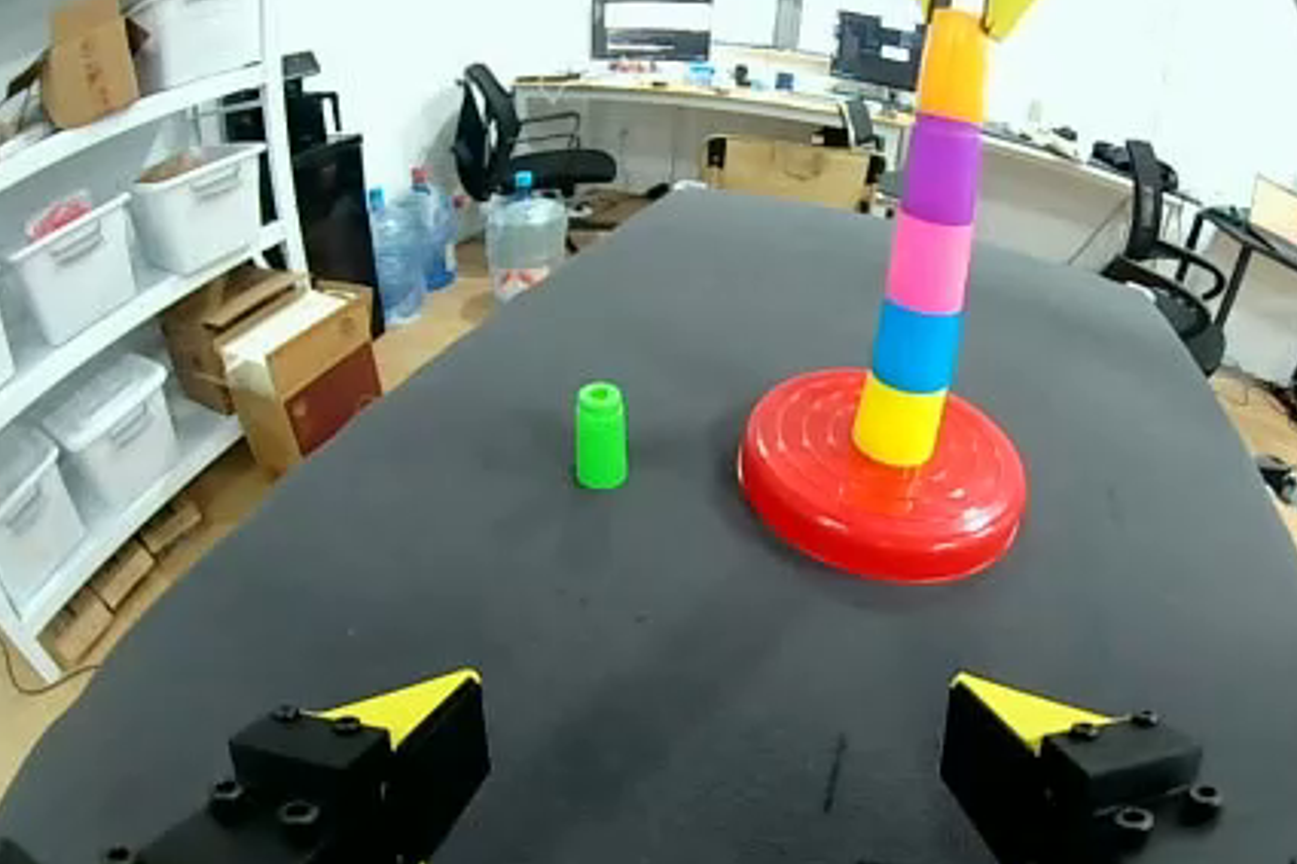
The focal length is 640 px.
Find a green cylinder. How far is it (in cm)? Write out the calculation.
Location: (599, 401)
Edges: (602, 383), (602, 486)
Size in pixels = 486 - 383 = 103 px
Physical size: about 5.7 cm
Depth = focal length * physical size / size in pixels = 640 * 5.7 / 103 = 35.4 cm
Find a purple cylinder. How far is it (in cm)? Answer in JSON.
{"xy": [947, 148], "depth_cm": 25.6}
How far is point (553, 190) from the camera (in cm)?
243.6
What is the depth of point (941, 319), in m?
0.302
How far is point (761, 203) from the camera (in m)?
0.897
